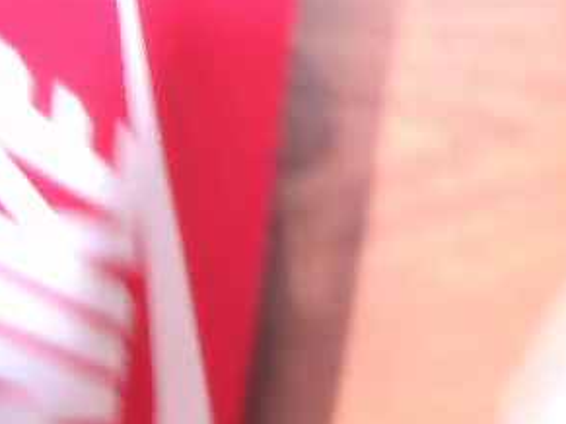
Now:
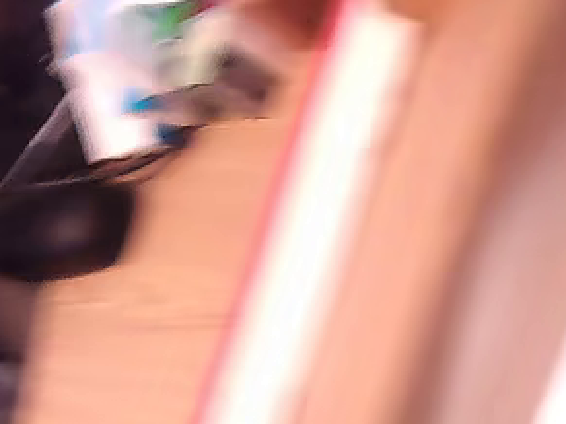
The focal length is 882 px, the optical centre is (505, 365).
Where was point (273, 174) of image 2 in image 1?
out of view
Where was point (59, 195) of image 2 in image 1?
out of view
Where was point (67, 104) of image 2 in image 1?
out of view
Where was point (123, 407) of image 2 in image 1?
out of view
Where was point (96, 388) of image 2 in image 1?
out of view
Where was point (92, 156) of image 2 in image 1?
out of view
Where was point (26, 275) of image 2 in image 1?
out of view
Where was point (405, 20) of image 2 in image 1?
out of view
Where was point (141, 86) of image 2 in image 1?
out of view
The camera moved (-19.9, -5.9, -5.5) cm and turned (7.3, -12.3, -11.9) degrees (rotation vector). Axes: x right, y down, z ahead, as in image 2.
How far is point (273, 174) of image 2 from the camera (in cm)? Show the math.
Same point in image 1: out of view, so can't triangulate
Depth by eye ≈ 58.3 cm
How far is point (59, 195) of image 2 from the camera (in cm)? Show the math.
Same point in image 1: out of view, so can't triangulate
Depth by eye ≈ 65.4 cm
